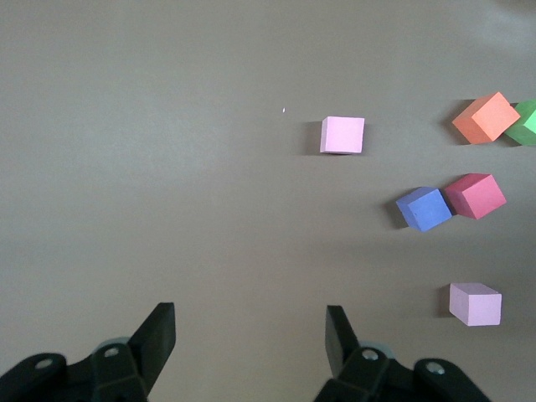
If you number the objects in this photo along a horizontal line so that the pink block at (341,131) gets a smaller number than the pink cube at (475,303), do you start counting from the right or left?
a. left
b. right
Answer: a. left
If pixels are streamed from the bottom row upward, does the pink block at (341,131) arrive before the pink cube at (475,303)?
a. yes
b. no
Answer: b. no
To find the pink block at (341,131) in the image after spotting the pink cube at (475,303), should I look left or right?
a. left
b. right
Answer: a. left
